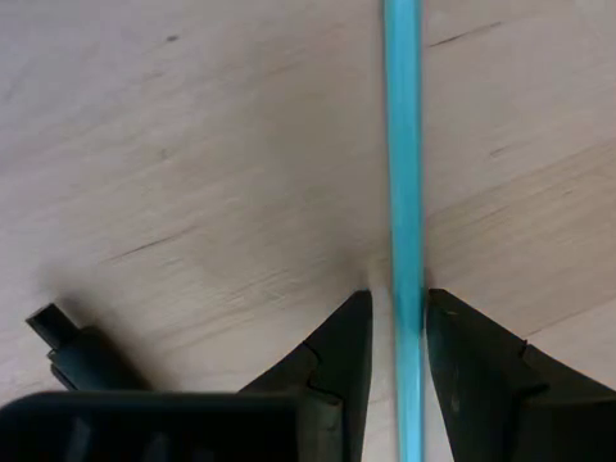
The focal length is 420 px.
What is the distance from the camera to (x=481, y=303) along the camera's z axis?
106mm

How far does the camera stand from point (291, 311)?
0.104m

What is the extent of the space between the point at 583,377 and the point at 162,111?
0.294ft

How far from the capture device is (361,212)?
3.81 inches

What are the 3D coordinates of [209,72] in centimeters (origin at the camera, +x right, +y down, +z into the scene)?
(-2.0, -3.2, 8.6)

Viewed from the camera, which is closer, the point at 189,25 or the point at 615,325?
the point at 189,25

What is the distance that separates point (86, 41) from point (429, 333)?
93 mm

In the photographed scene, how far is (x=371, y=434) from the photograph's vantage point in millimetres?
117

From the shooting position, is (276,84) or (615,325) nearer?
(276,84)

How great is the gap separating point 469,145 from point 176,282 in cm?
7.5

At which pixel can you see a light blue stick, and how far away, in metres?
(399,153), 0.092 metres

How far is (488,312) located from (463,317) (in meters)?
0.033

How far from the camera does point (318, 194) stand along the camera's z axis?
9.5 centimetres

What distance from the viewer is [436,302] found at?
89 mm

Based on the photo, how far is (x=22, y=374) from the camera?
0.106 m

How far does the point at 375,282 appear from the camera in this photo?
0.103m

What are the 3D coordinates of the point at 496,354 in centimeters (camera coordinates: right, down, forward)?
(3.0, 2.0, 6.4)
